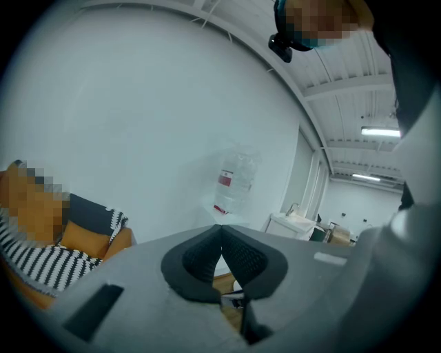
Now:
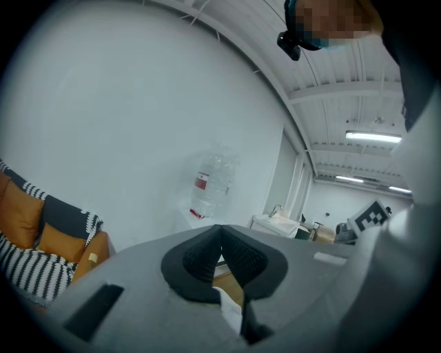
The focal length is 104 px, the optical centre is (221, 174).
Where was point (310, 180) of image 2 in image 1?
[326, 178]
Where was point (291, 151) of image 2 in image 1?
[307, 149]
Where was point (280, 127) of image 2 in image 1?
[296, 125]
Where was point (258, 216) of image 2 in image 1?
[276, 214]
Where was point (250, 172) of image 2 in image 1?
[268, 170]
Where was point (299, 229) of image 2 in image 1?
[315, 229]
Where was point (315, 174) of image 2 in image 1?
[331, 172]
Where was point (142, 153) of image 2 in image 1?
[168, 152]
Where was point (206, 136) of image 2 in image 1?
[227, 135]
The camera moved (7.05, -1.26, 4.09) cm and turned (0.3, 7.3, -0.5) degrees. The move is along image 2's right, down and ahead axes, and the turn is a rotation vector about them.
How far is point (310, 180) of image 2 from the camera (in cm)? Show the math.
Same point in image 1: (326, 178)
Lens distortion: too large to triangulate
Depth ≈ 415.2 cm
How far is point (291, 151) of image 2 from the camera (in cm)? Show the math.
Same point in image 1: (307, 149)
Lens distortion: too large to triangulate
Depth ≈ 248.3 cm
